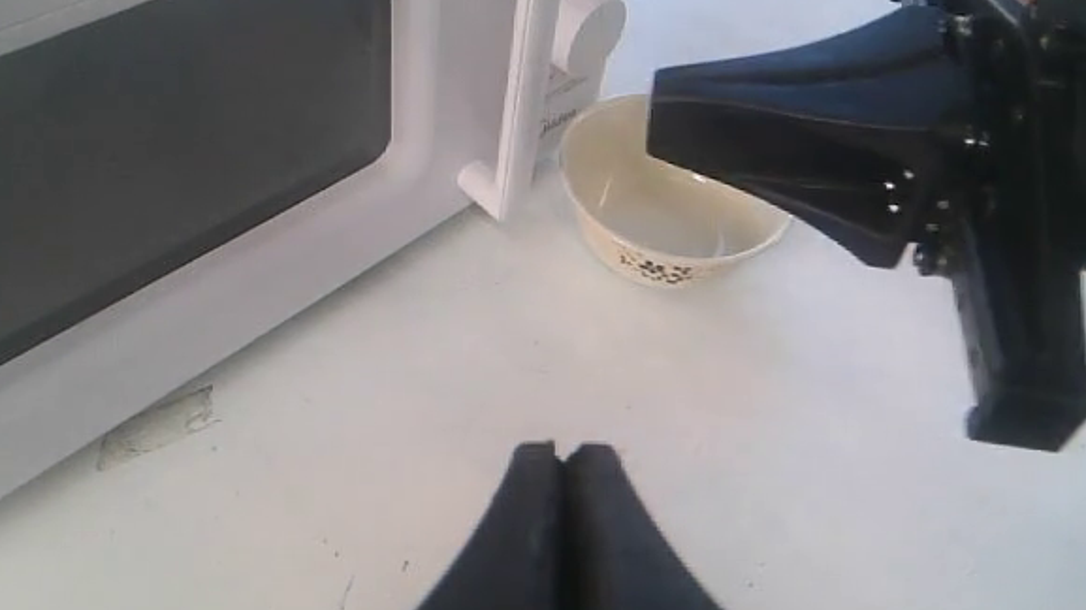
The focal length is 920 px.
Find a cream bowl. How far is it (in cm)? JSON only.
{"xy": [678, 213], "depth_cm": 53.1}
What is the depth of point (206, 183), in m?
0.322
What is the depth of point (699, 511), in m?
0.411
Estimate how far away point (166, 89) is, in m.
0.284
